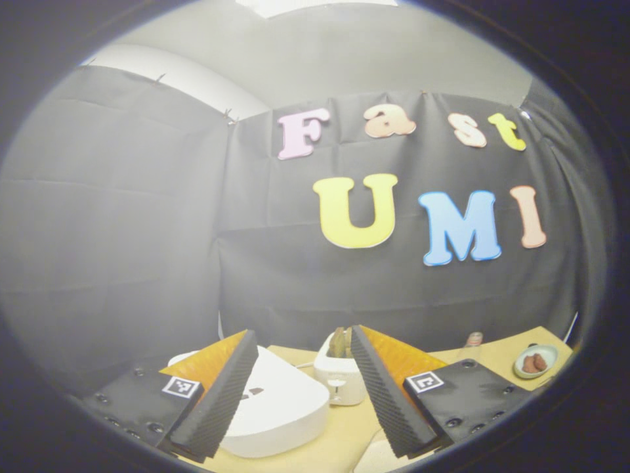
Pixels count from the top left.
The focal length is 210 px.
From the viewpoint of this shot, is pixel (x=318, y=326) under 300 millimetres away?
no
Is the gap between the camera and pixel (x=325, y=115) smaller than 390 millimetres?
no
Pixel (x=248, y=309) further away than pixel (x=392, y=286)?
yes
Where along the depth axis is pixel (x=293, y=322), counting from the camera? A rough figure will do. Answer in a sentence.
From the look of it, pixel (x=293, y=322) is 702 millimetres from the camera.
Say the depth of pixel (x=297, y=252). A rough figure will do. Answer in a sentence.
The image puts pixel (x=297, y=252) at a depth of 740 millimetres.
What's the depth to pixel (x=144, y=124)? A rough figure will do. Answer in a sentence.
Pixel (x=144, y=124) appears at a camera distance of 459 millimetres.
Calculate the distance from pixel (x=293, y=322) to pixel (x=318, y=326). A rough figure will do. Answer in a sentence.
From pixel (x=293, y=322) to pixel (x=318, y=326) it is 97 millimetres.
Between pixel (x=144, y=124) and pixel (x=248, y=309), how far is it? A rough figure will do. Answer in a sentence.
The distance from pixel (x=248, y=309) to pixel (x=144, y=124) is 921 millimetres.
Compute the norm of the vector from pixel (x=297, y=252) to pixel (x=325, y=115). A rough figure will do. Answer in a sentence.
Going straight from pixel (x=297, y=252) to pixel (x=325, y=115) covers 698 millimetres.
